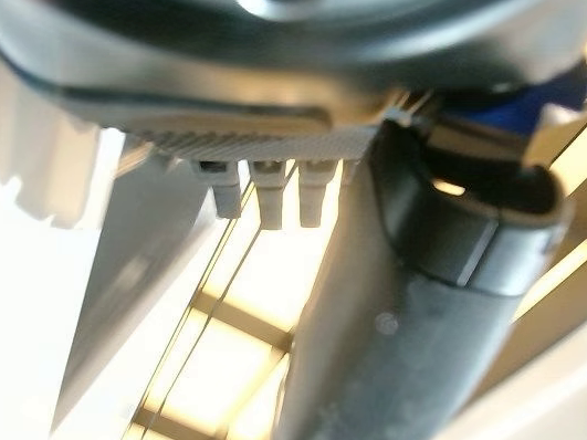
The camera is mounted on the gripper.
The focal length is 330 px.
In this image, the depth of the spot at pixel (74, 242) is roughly 11.4 cm.
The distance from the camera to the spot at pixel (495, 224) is 4.9 cm.
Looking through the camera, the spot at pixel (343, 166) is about 10.9 cm away.
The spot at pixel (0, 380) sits 10.4 cm from the camera.
